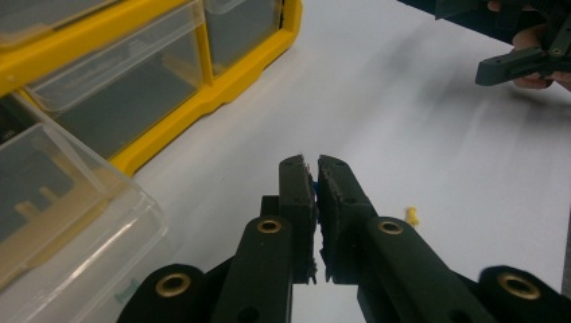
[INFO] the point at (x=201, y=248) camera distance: 0.21 meters.
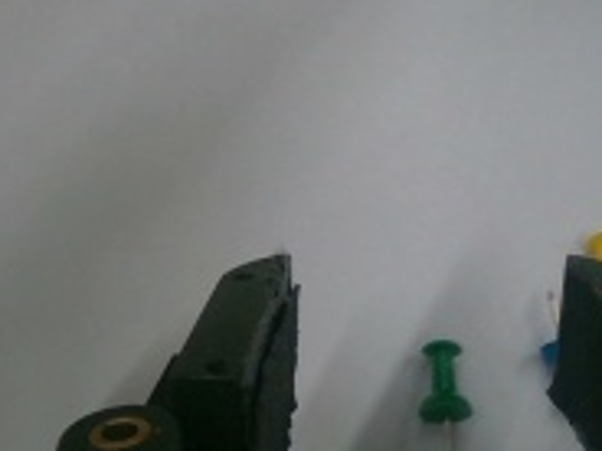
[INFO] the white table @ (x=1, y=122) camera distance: 0.15 meters.
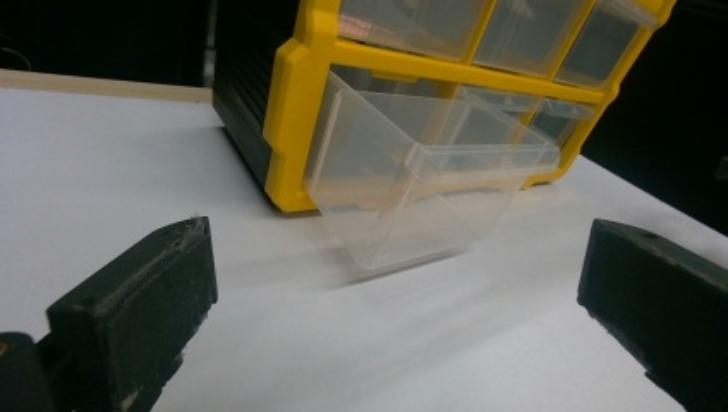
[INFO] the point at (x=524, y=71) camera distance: 0.32 meters.
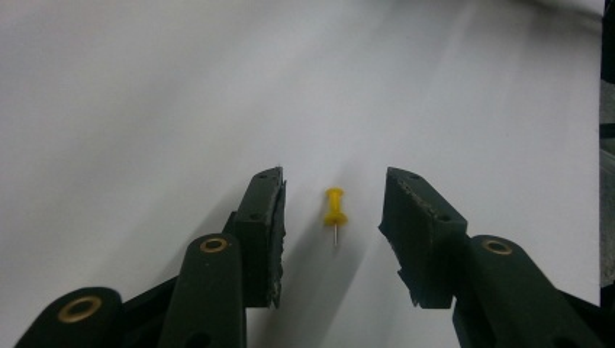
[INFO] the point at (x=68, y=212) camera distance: 0.11 meters.
